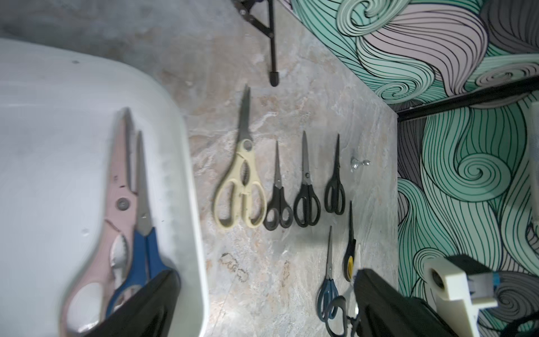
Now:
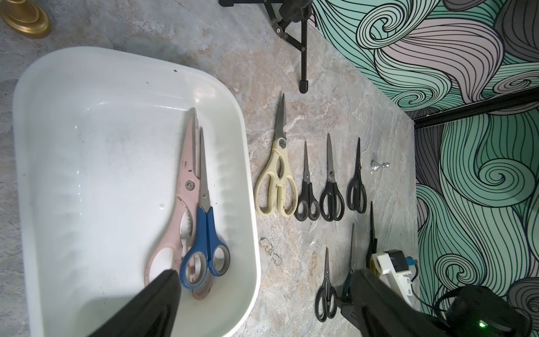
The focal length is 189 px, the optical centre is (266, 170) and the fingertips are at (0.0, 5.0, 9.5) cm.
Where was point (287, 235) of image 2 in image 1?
[255, 247]
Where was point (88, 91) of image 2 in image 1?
out of view
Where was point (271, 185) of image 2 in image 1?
[234, 193]
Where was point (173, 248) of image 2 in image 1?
[101, 282]
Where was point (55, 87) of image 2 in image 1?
out of view
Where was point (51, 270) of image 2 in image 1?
out of view
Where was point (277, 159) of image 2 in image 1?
[241, 163]
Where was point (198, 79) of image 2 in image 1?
[115, 73]
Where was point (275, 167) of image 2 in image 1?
[238, 173]
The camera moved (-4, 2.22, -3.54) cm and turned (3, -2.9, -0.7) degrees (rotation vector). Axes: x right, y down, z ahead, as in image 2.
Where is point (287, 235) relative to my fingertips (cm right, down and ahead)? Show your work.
Match in image 1: (255, 247)
Lens distortion: small
Without the rotation = (255, 247) rotated by (-3, 2.9, 0.7) degrees = (263, 259)
Parallax in x = 263 − 287 = -24 px
Pixels from centre = 263 − 266 = -3 px
Depth = (focal length × move right − pixels from centre × move ahead) / parallax = (189 × (-4) − (-3) × (-3.54)) / (-24) = (-756 − 10.62) / (-24) = -766.62 / (-24) = 31.9 cm
Right of the camera ≈ 3.6 cm
Down from the camera ≈ 10.4 cm
Offset = (right, down, depth) − fingertips = (3.6, 10.4, 31.9) − (0.0, 5.0, 9.5) = (3.6, 5.4, 22.4) cm
Would the fingertips close on that exact spot? no
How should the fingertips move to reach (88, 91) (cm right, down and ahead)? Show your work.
Match in image 1: out of view, so can't triangulate
Depth by eye ≈ 16.9 cm
Right of the camera ≈ -16.0 cm
Down from the camera ≈ -6.7 cm
Offset = (right, down, depth) − fingertips = (-16.0, -6.7, 16.9) − (0.0, 5.0, 9.5) = (-16.0, -11.7, 7.4) cm
Would the fingertips close on that exact spot? no
